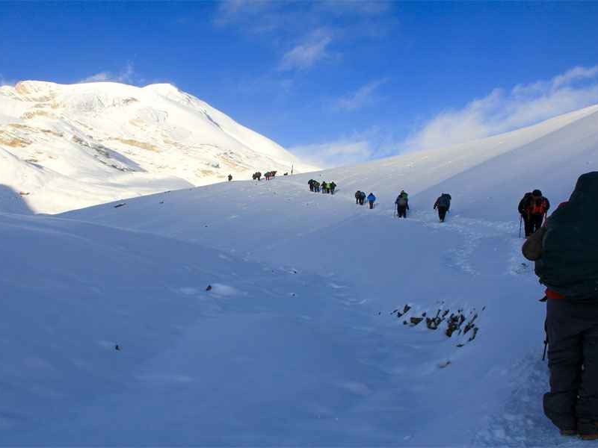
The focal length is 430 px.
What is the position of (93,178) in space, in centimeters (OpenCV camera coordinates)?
(-3151, -691, 6338)

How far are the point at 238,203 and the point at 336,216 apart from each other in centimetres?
1017

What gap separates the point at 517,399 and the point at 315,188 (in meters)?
31.9

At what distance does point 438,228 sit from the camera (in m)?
16.9

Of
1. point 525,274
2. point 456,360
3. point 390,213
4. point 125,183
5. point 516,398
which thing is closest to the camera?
point 516,398

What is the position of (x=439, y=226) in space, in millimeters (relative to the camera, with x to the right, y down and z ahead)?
(5398, 100, 17218)

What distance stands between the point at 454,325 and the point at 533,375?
2.70 m

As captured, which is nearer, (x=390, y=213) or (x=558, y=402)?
(x=558, y=402)

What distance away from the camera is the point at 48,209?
43009 millimetres

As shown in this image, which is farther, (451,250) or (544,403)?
(451,250)

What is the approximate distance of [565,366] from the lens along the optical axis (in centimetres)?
370

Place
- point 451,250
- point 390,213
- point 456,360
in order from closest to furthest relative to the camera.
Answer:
point 456,360, point 451,250, point 390,213

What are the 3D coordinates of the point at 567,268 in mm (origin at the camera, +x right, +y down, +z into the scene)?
(2032, 338, 3443)

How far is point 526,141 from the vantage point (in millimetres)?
31537

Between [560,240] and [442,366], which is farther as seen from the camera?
[442,366]

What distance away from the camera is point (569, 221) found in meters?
3.55

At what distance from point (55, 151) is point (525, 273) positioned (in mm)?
81243

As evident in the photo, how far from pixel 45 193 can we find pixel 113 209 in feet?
66.9

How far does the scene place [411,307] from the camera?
30.5ft

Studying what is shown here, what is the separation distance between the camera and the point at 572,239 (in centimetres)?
345

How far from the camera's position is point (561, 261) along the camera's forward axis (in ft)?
11.4

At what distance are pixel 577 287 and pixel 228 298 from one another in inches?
249

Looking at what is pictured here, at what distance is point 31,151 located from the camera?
71360 millimetres
